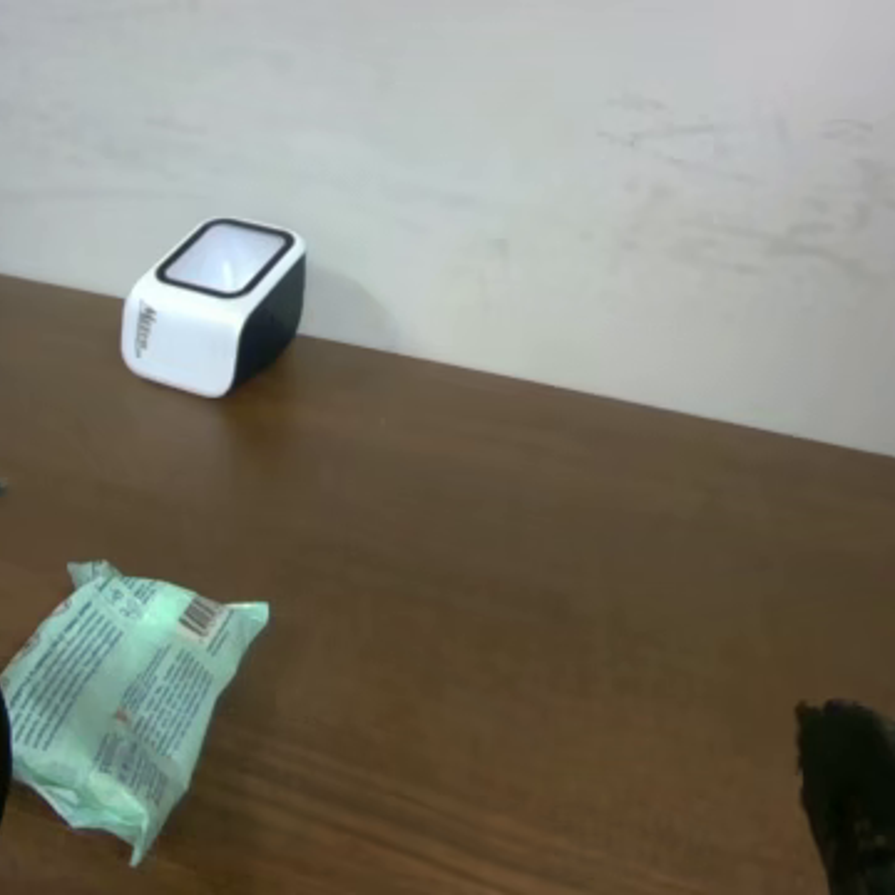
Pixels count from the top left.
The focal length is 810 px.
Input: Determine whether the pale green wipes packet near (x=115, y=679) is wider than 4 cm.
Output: Yes.
